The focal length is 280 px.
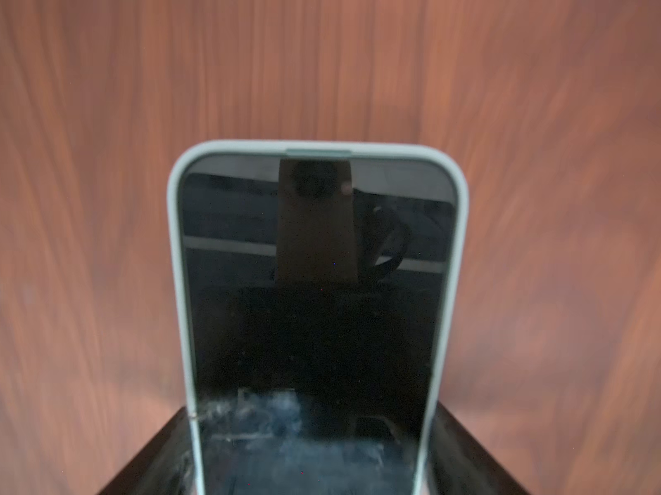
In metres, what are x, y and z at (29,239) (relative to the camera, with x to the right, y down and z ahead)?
(-0.096, -0.002, 0.082)

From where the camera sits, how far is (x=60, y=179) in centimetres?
7.8

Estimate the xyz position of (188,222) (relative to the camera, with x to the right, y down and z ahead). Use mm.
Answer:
(-41, -7, 78)

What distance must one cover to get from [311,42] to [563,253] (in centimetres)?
9.0

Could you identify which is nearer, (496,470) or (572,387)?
(496,470)

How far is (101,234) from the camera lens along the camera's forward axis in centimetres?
8.2

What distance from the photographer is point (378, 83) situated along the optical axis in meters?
0.074

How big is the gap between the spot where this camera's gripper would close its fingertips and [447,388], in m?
0.046

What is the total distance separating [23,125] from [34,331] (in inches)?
2.50

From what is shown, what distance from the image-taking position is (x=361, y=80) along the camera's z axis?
0.073 meters

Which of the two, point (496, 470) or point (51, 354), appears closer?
point (496, 470)

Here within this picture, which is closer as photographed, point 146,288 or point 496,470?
point 496,470

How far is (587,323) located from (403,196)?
2.77 inches

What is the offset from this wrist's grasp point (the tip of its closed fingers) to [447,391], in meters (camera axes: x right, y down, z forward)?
(0.046, -0.006, 0.002)

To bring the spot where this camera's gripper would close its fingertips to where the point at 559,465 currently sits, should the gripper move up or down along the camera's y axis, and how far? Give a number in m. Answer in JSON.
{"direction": "down", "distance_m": 0.022}

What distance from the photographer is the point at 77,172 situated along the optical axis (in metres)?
0.078

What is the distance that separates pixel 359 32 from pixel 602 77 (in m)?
0.062

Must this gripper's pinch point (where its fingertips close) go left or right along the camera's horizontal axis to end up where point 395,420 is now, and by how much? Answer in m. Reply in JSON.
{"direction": "right", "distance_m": 0.026}

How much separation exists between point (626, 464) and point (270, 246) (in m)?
0.144

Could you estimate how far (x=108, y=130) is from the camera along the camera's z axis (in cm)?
7.5

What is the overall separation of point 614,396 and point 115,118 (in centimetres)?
17.6

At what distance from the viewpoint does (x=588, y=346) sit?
0.306 ft

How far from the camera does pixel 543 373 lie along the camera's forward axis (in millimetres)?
95

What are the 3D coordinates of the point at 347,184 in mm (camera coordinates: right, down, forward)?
(4, -16, 77)

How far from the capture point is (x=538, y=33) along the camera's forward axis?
0.073 meters
